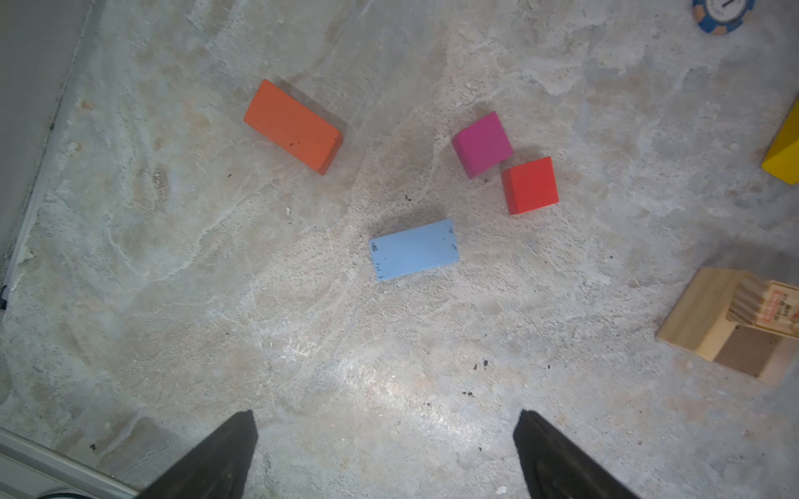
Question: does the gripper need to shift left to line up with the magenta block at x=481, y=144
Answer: no

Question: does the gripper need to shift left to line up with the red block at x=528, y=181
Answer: no

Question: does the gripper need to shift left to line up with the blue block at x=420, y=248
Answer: no

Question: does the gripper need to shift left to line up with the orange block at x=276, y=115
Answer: yes

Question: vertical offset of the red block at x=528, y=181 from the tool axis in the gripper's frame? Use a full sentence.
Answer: The up/down offset of the red block at x=528, y=181 from the tool axis, in gripper coordinates, is 5.1 centimeters up.

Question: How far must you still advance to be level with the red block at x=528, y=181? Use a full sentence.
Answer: Moving straight along its axis, the tool tip reaches the level of the red block at x=528, y=181 after 13.2 centimeters.

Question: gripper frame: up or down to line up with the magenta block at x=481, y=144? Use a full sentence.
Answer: For pointing at the magenta block at x=481, y=144, the required vertical shift in the gripper's frame is up.

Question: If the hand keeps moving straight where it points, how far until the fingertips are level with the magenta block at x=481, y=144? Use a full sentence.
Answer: Along where the gripper points, the separation between its tips and the magenta block at x=481, y=144 is 14.0 centimeters.

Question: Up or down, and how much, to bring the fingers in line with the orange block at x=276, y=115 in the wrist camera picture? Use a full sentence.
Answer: The tool-frame vertical offset from the gripper line to the orange block at x=276, y=115 comes out to 8.8 centimeters up.

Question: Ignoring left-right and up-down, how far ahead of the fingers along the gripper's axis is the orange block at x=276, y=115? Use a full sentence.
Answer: In the gripper's forward direction, the gap from the tips to the orange block at x=276, y=115 measures 14.9 centimeters.

